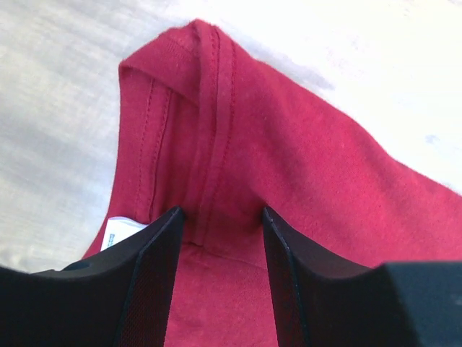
<question>Relative to the gripper, is the small white sewn-in label at 120,228 on the right or the left in this photo?</question>
<answer>left</answer>
<question>As the frame is displayed, does the red cloth at 224,139 sit down or up from the small white sewn-in label at 120,228?</question>
<answer>up</answer>
<question>With the small white sewn-in label at 120,228 as the goal, is the required motion of the red cloth at 224,139 to the left or to the right in the image?</question>
<answer>left</answer>
